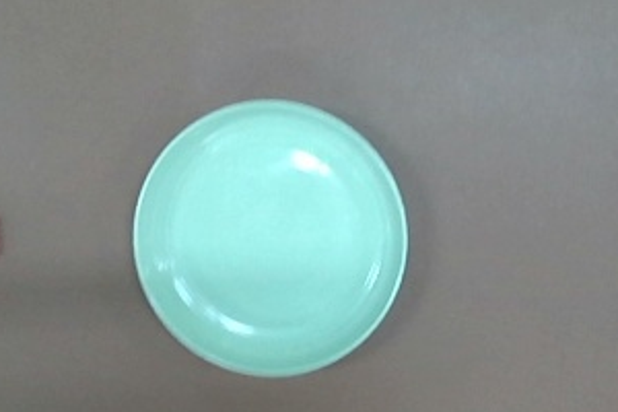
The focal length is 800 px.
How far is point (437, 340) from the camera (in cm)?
61.8
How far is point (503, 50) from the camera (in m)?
0.574
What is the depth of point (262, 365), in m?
0.601
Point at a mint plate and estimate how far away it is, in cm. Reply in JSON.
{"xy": [270, 233], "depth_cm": 59.9}
